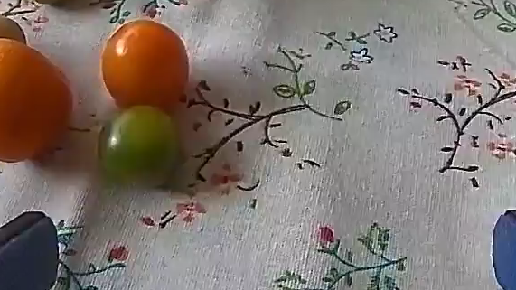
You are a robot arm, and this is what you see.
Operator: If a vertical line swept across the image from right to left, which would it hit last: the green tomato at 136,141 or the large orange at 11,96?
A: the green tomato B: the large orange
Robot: B
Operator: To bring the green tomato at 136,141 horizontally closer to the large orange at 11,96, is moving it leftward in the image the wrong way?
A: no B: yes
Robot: A
